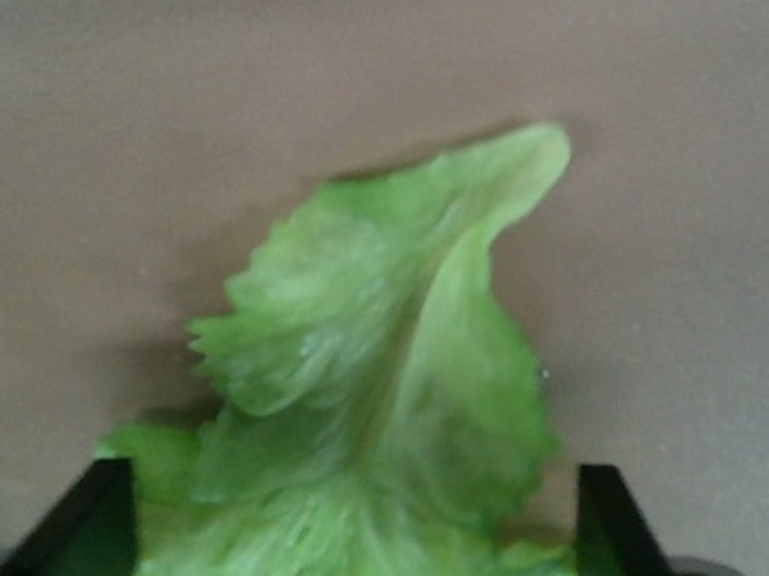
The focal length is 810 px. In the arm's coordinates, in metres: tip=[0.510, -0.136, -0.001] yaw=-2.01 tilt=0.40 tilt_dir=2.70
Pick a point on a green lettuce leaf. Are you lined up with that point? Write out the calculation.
Green lettuce leaf: at (323, 554)
Going straight down, the gripper lands at: (362, 486)
Error right in the image ≈ -0.006 m
Error up in the image ≈ 0.008 m (measured parallel to the ground, though from here the point appears below the landing spot)
Image right, in the arm's axes = (cos(yaw), sin(yaw)) = (cos(-2.01), sin(-2.01)) = (-0.425, -0.905)
Image up, in the arm's axes = (-sin(yaw), cos(yaw)) = (0.905, -0.425)
Move = error right × image right + error up × image up = -0.006 × (-0.425, -0.905) + 0.008 × (0.905, -0.425) = (0.010, 0.002) m
Goal = tip + move = (0.510, -0.136) + (0.010, 0.002) = (0.520, -0.134) m
Length of the move = √(0.010² + 0.002²) = 0.010 m
Lined up (within 0.02 m)? 0.010 < 0.02, so yes
